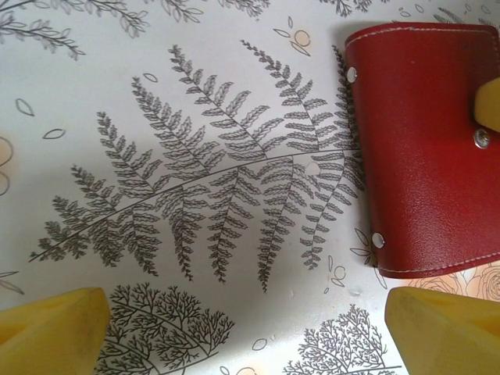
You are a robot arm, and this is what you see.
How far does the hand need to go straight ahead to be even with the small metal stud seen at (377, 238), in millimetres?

roughly 38 millimetres

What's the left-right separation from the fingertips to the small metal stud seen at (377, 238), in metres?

right by 0.051 metres

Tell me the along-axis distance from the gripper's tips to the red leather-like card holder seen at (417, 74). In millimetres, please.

roughly 65 millimetres

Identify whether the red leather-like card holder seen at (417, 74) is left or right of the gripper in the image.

right

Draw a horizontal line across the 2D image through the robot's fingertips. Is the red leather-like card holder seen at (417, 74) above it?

yes

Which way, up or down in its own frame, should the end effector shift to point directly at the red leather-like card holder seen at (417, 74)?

up

